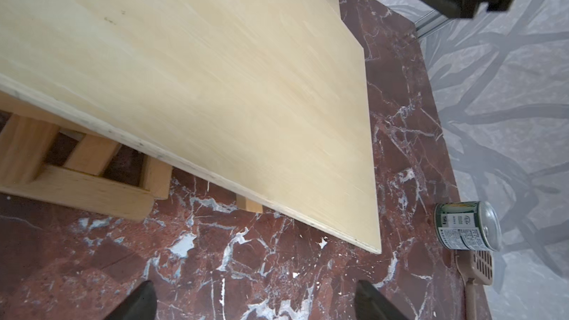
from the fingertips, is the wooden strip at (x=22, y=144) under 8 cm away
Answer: No
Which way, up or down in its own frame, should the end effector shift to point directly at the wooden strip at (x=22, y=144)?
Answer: Up
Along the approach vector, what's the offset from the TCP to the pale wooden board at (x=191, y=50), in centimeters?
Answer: Around 11.2 cm
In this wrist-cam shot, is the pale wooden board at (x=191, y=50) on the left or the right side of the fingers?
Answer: Left
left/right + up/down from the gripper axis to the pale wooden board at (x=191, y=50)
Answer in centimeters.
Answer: Left by 4.3 cm, then up by 7.6 cm
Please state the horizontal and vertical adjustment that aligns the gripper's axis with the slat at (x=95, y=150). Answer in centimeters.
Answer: Left by 10.2 cm, then up by 2.3 cm
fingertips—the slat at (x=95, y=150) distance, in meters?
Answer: Around 0.129 m
